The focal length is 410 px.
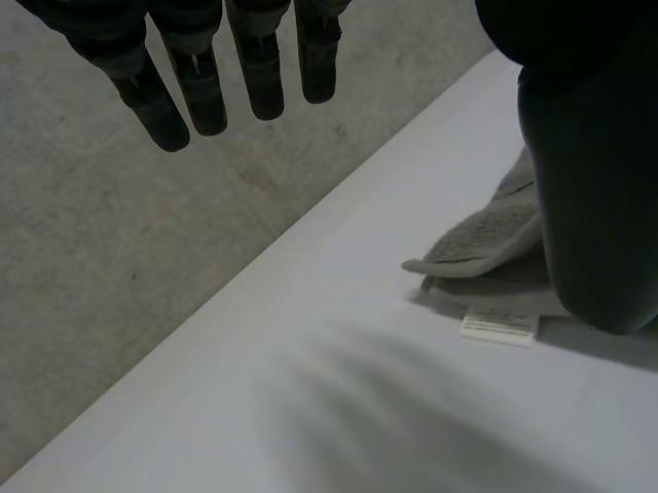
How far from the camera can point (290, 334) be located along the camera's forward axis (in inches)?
16.66

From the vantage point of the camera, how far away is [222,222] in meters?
0.635

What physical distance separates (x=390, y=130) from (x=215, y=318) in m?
0.482

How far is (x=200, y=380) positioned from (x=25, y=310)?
0.901 ft

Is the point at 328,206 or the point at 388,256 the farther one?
the point at 328,206

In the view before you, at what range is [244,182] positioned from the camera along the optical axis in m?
0.649

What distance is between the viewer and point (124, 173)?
1.856 ft

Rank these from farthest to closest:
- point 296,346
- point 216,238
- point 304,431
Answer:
1. point 216,238
2. point 296,346
3. point 304,431

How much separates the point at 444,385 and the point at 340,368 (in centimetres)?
10.0

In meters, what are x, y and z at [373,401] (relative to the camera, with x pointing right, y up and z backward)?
(0.033, -0.114, -0.302)

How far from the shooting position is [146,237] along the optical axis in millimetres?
583

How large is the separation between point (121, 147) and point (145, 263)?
0.167 meters

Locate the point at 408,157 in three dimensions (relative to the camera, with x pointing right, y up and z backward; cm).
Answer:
(12.7, 14.9, -64.9)

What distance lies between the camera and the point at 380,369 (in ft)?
1.059

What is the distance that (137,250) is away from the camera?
579 mm

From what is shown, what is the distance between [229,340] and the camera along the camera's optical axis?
0.478 m

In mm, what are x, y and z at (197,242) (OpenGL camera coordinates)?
(-203, 11, -619)

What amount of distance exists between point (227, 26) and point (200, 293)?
0.418 m

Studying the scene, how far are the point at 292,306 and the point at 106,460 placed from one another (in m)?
0.248

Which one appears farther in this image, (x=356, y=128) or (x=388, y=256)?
(x=356, y=128)

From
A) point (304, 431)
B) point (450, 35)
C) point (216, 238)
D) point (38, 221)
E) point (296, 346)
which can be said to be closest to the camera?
point (304, 431)

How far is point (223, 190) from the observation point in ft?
2.079

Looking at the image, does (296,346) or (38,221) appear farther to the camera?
(38,221)
